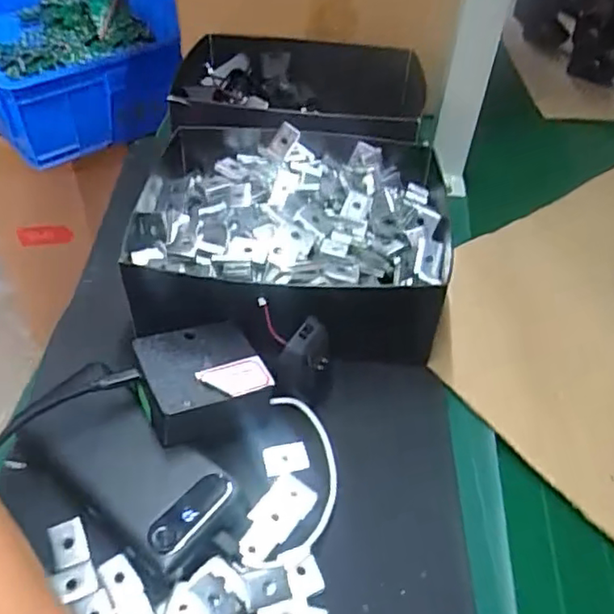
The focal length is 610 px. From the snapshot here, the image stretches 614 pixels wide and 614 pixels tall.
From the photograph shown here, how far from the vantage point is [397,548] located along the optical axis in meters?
0.376

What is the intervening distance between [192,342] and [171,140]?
0.702 feet

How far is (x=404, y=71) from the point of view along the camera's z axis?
68.5cm

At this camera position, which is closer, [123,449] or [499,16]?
[123,449]

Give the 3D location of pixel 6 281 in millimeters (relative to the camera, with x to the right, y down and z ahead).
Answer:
(-762, -65, 1554)

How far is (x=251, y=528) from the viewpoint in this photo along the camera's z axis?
0.378 meters

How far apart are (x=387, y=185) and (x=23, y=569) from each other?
0.377 metres

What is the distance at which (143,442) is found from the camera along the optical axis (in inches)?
15.48

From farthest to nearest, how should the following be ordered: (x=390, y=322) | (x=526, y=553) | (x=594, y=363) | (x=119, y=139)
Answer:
(x=119, y=139)
(x=594, y=363)
(x=390, y=322)
(x=526, y=553)

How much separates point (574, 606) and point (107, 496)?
0.290m

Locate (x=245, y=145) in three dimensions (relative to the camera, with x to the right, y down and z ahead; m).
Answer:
(-0.056, -0.146, 0.555)

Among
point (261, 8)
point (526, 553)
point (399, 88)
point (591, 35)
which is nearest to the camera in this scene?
point (526, 553)

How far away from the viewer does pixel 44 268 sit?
154.0 cm

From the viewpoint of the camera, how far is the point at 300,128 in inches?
21.12

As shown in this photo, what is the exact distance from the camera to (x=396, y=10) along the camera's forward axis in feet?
2.284

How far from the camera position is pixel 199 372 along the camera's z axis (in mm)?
400

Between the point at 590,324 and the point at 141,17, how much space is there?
1.044m

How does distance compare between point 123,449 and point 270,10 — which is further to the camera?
point 270,10

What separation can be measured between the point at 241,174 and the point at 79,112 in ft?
1.774

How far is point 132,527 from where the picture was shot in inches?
13.97

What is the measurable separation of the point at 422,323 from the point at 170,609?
243 millimetres

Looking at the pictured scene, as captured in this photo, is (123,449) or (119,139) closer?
(123,449)

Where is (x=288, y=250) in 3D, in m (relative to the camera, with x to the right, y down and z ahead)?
(-0.013, -0.041, 0.440)
